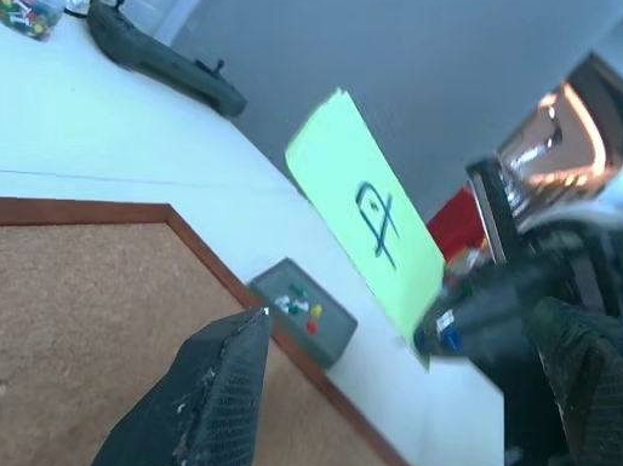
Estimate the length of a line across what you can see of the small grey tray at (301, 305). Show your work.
Physical span ≈ 8.8 cm
Edges: (267, 271), (345, 349)
Span in the image = √((345 - 267)² + (349 - 271)²) = 110 px
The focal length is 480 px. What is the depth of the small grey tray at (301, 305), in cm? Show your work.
Distance from the camera = focal length · physical span / span in the image = 480 · 8.8 / 110 = 38.4 cm
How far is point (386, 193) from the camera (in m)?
0.162
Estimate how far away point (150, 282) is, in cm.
26.3
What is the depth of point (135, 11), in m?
0.627
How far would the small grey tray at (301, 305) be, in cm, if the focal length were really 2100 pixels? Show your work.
Distance from the camera = focal length · physical span / span in the image = 2100 · 8.8 / 110 = 168.0 cm
